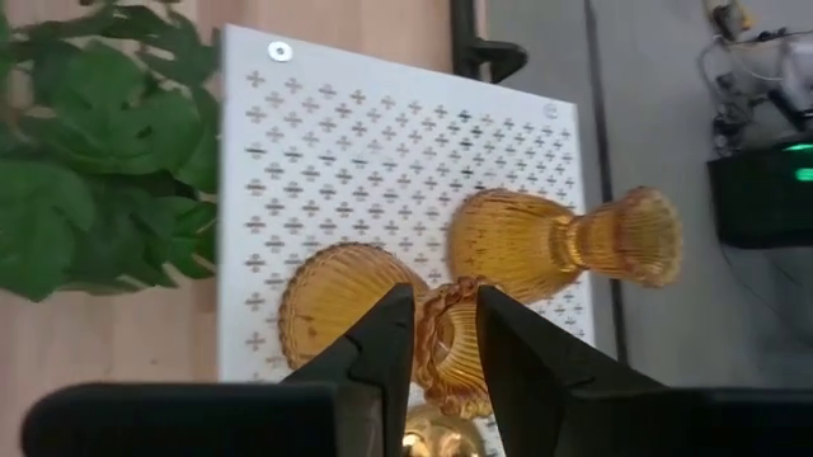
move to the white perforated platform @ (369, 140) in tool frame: 3 centimetres left, 3 centimetres up and 11 centimetres forward
